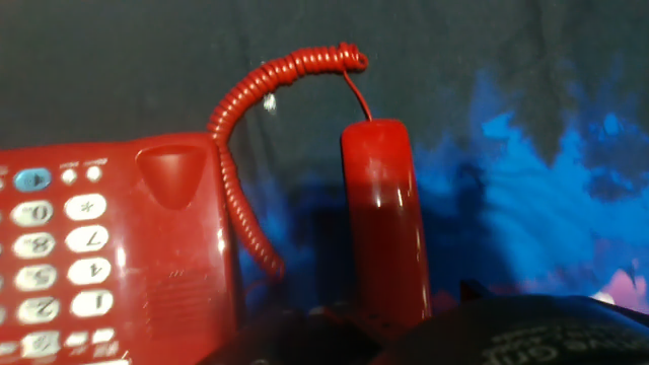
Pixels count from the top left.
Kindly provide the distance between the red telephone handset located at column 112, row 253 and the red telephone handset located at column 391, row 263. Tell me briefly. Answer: Close to 173 mm.
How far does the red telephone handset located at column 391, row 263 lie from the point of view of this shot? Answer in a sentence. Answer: It's roughly 301 mm from the lens.
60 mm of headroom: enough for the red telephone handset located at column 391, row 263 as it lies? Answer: yes
